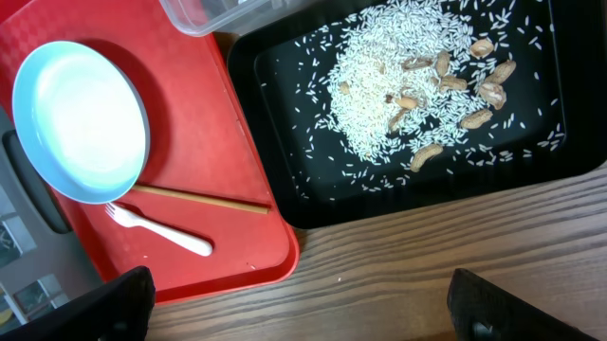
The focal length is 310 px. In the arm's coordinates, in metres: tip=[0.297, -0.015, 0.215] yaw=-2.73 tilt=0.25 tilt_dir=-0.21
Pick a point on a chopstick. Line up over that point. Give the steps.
Chopstick: pixel (199, 198)
Where the gripper would land: (348, 144)
Offset right in the image: about -0.169 m
Offset up in the image: about -0.073 m
Image right, in the arm's axes = (cos(yaw), sin(yaw)) = (cos(-2.73), sin(-2.73)) = (-0.916, -0.400)
Image up, in the arm's axes = (-sin(yaw), cos(yaw)) = (0.400, -0.916)
Move = offset right * image right + offset up * image up = -0.169 * (-0.916, -0.400) + (-0.073) * (0.400, -0.916) = (0.126, 0.134) m
Target = tip + move = (0.297, -0.015) + (0.126, 0.134) = (0.423, 0.119) m
Length of the move = sqrt(0.126^2 + 0.134^2) = 0.184 m
Lined up before moving (within 0.02 m)? 0.184 >= 0.02, so no
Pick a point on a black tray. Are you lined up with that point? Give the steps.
Black tray: pixel (570, 64)
Where the gripper would land: (348, 144)
Offset right in the image: about 0.169 m
Offset up in the image: about 0.073 m
Image right, in the arm's axes = (cos(yaw), sin(yaw)) = (cos(-2.73), sin(-2.73)) = (-0.916, -0.400)
Image up, in the arm's axes = (-sin(yaw), cos(yaw)) = (0.400, -0.916)
Move = offset right * image right + offset up * image up = 0.169 * (-0.916, -0.400) + 0.073 * (0.400, -0.916) = (-0.126, -0.134) m
Target = tip + move = (0.297, -0.015) + (-0.126, -0.134) = (0.171, -0.149) m
Length of the move = sqrt((-0.126)^2 + (-0.134)^2) = 0.184 m
Lined up (within 0.02 m)? 0.184 >= 0.02, so no
